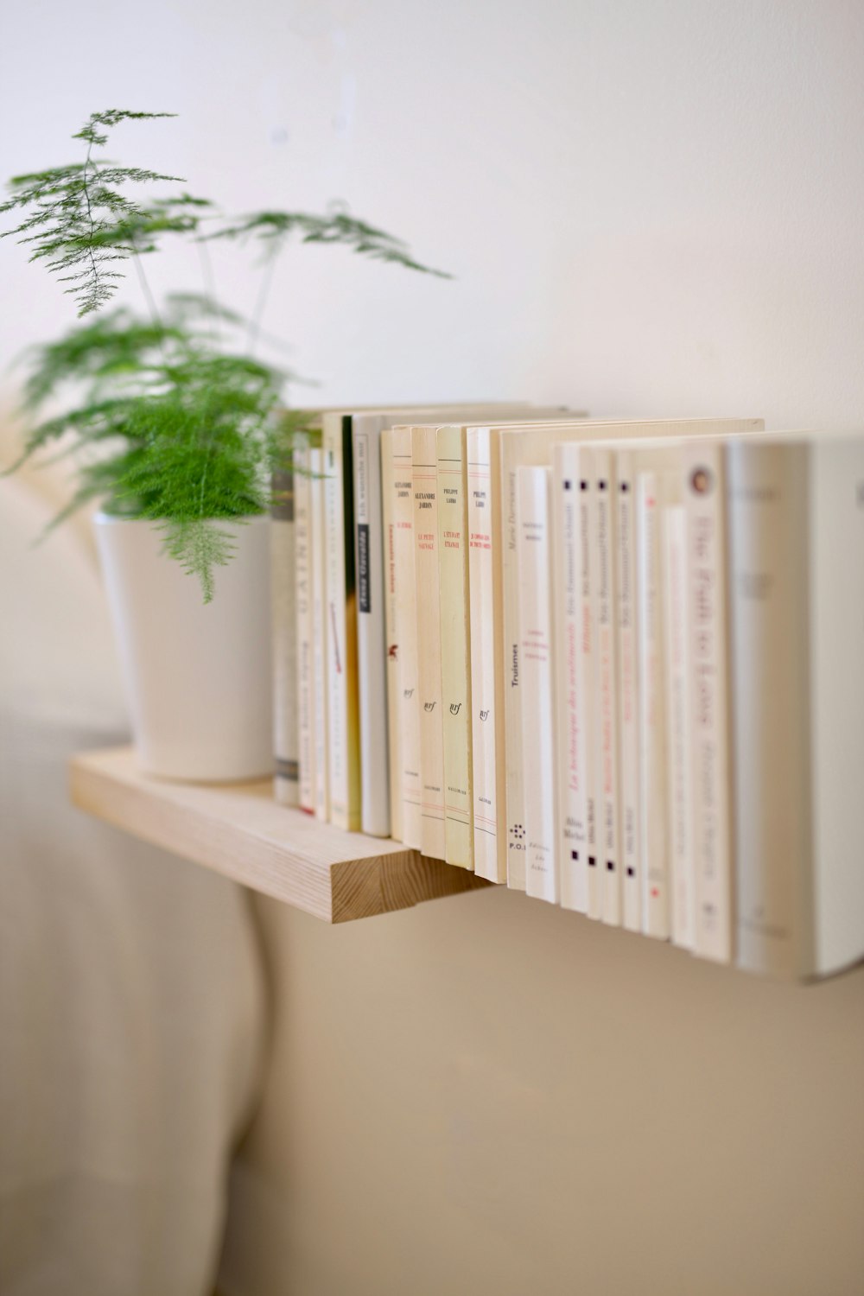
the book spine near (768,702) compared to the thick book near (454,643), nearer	The book spine.
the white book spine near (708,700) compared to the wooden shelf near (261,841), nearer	The white book spine.
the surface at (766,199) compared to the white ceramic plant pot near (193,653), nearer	The surface at (766,199).
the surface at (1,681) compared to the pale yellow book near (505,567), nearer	The pale yellow book near (505,567).
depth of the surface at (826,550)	67.8 cm.
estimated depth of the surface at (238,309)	117.9 cm.
